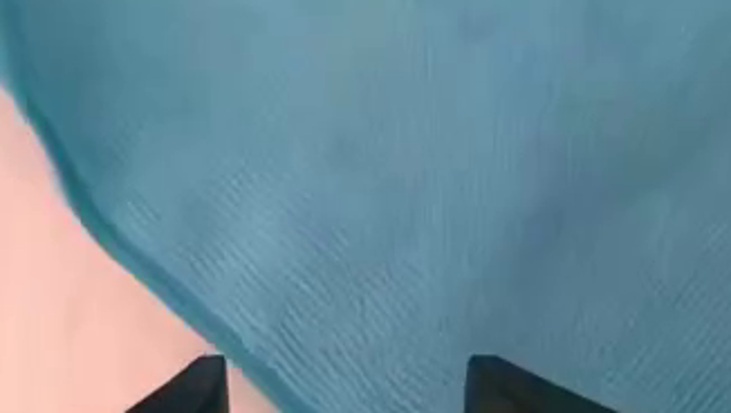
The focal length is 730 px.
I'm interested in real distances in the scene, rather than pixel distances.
how far apart the spot at pixel (404, 326) and the spot at pixel (696, 279)
Tell me briefly.
The distance is about 54 mm.
depth from camera for the spot at pixel (283, 331)
Tell me briefly.
150 mm or so.
What distance is the spot at pixel (404, 326) from the camera at? Tell me briefly.
Around 146 mm.
What's the z-distance of the spot at pixel (696, 279) from the camera? Tell me briefly.
Looks like 139 mm.
does the camera sit more than 200 mm from the spot at pixel (718, 104)
True or false?
False.
Work out how far the spot at pixel (649, 283) is from the camera's viewpoint. Tell me briefly.
I'd say 141 mm.
What's the camera depth reading for the spot at pixel (523, 7)? Tell me briefly.
Its depth is about 147 mm.
